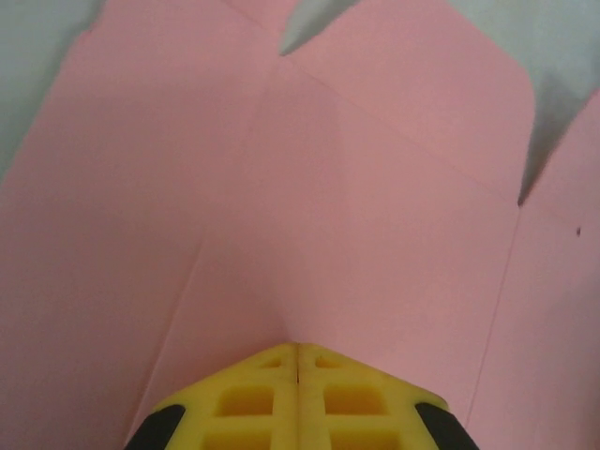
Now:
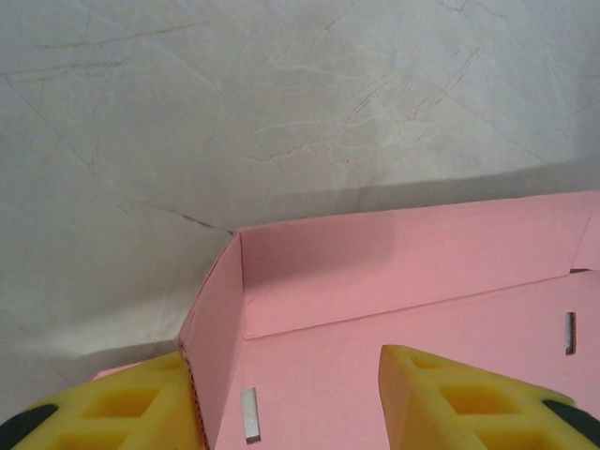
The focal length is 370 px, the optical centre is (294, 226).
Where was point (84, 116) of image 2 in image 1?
out of view
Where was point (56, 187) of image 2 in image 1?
out of view
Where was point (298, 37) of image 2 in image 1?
out of view
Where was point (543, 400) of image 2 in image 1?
on the gripper
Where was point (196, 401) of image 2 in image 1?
on the gripper
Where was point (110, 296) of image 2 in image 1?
out of view
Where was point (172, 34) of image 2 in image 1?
out of view
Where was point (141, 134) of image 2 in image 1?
out of view
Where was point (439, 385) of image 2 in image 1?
on the gripper
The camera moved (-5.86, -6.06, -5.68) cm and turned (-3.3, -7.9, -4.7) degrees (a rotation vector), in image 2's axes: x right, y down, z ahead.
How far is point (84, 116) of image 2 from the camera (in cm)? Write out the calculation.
Same point in image 1: out of view, so can't triangulate
Depth ≈ 10.6 cm
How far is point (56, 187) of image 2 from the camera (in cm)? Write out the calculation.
Same point in image 1: out of view, so can't triangulate
Depth ≈ 10.5 cm
